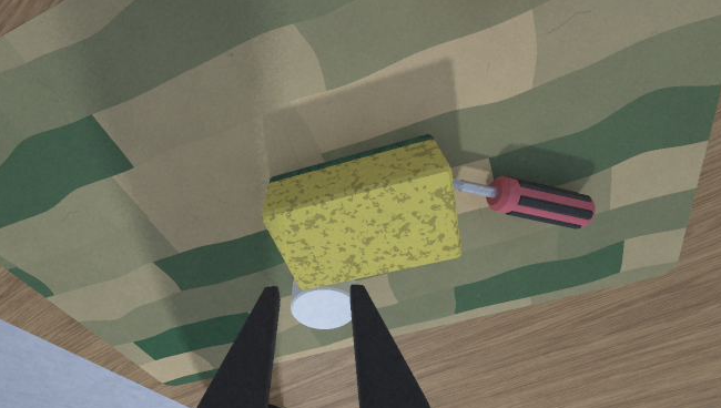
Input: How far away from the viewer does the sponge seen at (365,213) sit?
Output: 19.1 cm.
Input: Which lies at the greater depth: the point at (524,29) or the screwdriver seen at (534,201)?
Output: The screwdriver seen at (534,201).
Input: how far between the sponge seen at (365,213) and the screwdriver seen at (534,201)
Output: 10.5 cm.
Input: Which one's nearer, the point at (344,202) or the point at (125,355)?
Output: The point at (344,202).
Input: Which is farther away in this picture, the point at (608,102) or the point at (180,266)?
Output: The point at (180,266).
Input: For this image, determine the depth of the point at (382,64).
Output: 18.3 cm.
